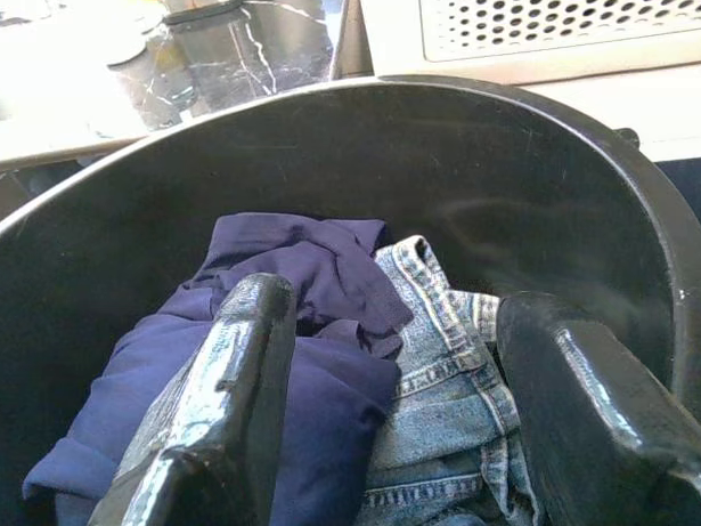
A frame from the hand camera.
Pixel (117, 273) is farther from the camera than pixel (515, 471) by 3 inches.
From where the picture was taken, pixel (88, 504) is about 7 inches away.
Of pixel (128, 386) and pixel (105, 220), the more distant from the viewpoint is pixel (105, 220).
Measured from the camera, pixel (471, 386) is 9 inches away.
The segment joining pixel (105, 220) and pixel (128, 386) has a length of 4 inches.
